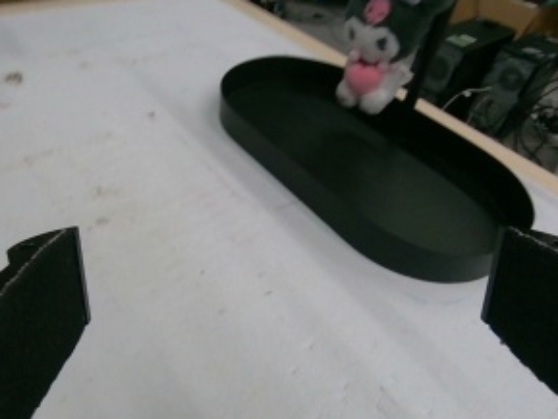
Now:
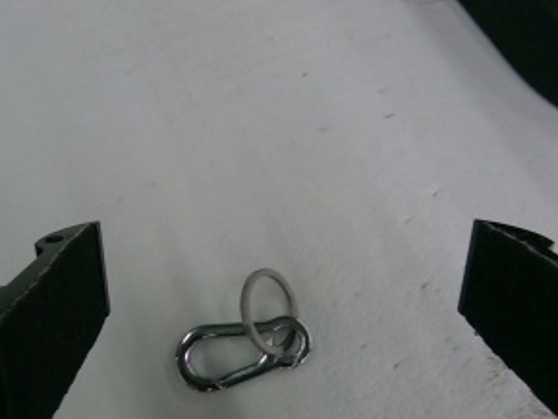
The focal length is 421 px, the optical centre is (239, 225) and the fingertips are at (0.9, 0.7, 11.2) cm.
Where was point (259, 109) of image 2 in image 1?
[171, 303]
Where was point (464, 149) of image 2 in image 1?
[325, 308]
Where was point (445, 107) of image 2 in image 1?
[306, 279]
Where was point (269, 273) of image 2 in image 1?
out of view
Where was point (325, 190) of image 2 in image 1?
[228, 358]
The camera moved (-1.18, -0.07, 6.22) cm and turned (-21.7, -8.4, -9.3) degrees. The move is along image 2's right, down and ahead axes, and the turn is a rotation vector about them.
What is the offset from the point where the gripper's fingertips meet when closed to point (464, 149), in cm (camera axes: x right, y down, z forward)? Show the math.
Match in image 1: (325, 308)
Lens distortion: small
With the camera's turn undone = (325, 308) rotated by (21.7, 8.4, 9.3) degrees = (389, 166)
Parallax in x = 389 − 464 = -75 px
Pixels from centre = 389 − 239 = 150 px
Depth = (focal length × move right − pixels from centre × move ahead) / parallax = (421 × (-1.18) − 150 × 6.22) / (-75) = (-496.78 − 933) / (-75) = -1429.78 / (-75) = 19.1 cm
Right of the camera = (x − centre x) × depth / focal length = (464 − 239) × 19.1 / 421 = 10.2 cm
Down from the camera = (y − centre y) × depth / focal length = (149 − 225) × 19.1 / 421 = -3.4 cm
From the fingertips = (right, down, depth) − fingertips = (10.2, -3.4, 19.1) − (0.9, 0.7, 11.2) = (9.3, -4.1, 7.9) cm
Between the fingers? no
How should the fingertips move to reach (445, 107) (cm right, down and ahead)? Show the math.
Match in image 1: (306, 279)
Lens distortion: small
With the camera's turn undone = (306, 279) rotated by (21.7, 8.4, 9.3) degrees = (377, 133)
Parallax in x = 377 − 445 = -68 px
Pixels from centre = 377 − 239 = 138 px
Depth = (focal length × move right − pixels from centre × move ahead) / parallax = (421 × (-1.18) − 138 × 6.22) / (-68) = (-496.78 − 858.36) / (-68) = -1355.14 / (-68) = 19.9 cm
Right of the camera = (x − centre x) × depth / focal length = (445 − 239) × 19.9 / 421 = 9.7 cm
Down from the camera = (y − centre y) × depth / focal length = (107 − 225) × 19.9 / 421 = -5.6 cm
From the fingertips = (right, down, depth) − fingertips = (9.7, -5.6, 19.9) − (0.9, 0.7, 11.2) = (8.8, -6.3, 8.7) cm
Between the fingers? no
